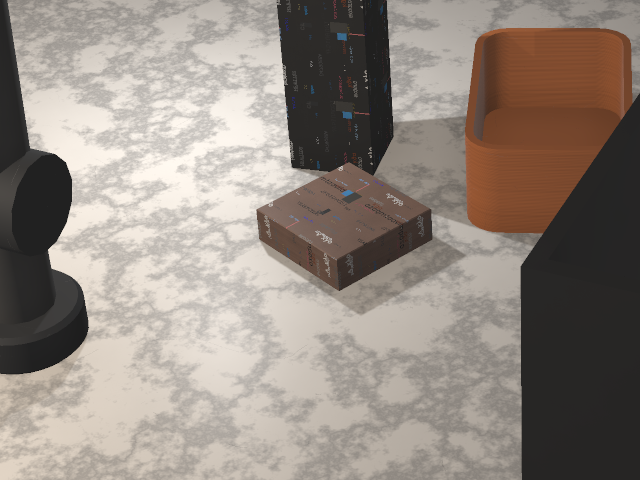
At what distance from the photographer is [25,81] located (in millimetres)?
1767

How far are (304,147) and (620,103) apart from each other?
286 millimetres

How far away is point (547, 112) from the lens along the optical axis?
164.8 cm

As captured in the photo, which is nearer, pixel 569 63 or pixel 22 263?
pixel 22 263

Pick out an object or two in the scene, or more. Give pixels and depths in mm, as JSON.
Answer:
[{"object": "box", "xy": [344, 225], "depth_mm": 1470}]

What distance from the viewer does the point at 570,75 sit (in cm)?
163.3

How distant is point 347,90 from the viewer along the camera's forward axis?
1.541m

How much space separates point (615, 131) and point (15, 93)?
1.388 feet

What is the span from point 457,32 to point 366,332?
19.05 inches

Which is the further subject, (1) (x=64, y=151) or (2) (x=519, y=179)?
(1) (x=64, y=151)

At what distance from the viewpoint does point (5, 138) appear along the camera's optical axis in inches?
51.20

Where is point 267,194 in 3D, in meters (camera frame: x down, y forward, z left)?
(-0.039, 1.573, 0.045)

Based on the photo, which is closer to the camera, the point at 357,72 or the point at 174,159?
the point at 357,72

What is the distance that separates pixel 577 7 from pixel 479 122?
30.3 cm

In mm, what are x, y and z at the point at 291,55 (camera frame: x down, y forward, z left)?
(-156, 1538, 24)

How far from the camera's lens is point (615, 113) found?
5.375 ft

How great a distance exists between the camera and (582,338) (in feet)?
3.591

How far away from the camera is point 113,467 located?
1.294 meters
